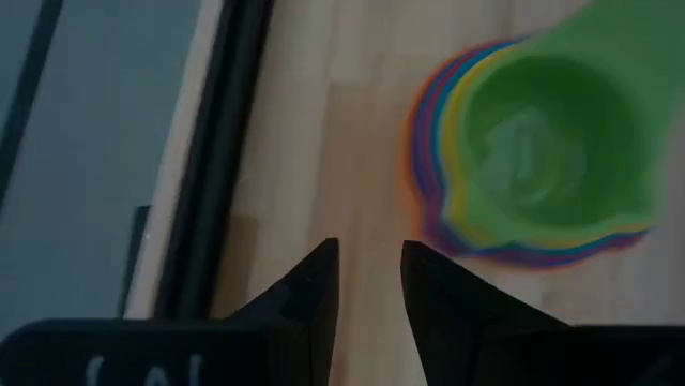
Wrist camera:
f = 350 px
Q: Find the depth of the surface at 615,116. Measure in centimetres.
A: 10.6
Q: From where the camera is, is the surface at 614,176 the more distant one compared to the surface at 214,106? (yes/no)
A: No.
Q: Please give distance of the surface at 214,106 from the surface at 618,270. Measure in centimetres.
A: 20.7
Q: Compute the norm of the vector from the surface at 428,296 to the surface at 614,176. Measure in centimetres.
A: 7.4
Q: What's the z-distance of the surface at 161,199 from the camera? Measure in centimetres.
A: 17.1
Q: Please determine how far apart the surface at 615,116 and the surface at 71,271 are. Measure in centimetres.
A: 118.9
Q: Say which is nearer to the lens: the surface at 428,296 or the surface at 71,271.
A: surface at 428,296
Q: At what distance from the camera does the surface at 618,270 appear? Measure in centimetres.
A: 16.2
